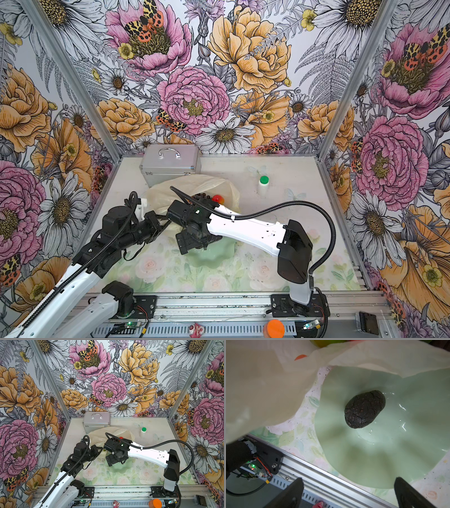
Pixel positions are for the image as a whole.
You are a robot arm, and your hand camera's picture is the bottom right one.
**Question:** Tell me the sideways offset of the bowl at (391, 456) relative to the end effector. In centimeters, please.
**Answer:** I'd say 9.6 centimeters right.

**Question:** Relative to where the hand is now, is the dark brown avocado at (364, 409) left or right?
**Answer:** Going by the photo, right.

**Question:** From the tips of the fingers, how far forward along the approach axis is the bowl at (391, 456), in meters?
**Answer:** Looks like 0.096 meters.

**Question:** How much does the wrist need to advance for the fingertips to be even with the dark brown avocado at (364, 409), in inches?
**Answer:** 3.5 inches.

